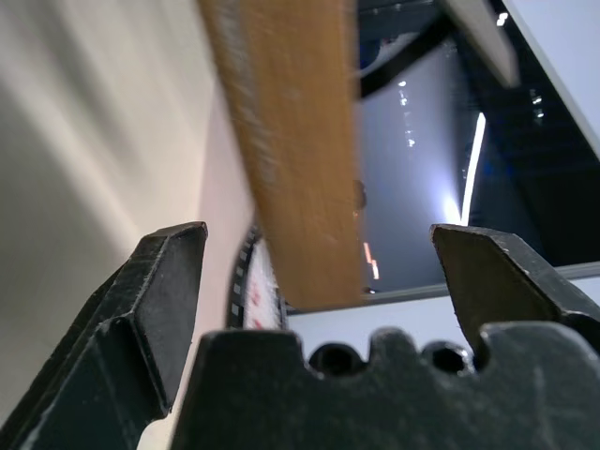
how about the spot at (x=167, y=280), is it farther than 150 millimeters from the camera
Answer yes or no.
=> no
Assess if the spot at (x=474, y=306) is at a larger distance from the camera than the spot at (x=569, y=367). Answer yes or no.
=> yes
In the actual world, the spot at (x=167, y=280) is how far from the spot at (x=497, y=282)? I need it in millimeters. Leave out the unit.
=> 67
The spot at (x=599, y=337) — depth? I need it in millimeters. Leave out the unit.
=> 60
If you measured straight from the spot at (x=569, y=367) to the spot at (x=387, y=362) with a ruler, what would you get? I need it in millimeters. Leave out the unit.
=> 22
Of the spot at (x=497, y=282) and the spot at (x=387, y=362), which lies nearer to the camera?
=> spot at (x=387, y=362)
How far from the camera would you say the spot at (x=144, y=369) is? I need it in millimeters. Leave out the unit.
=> 67
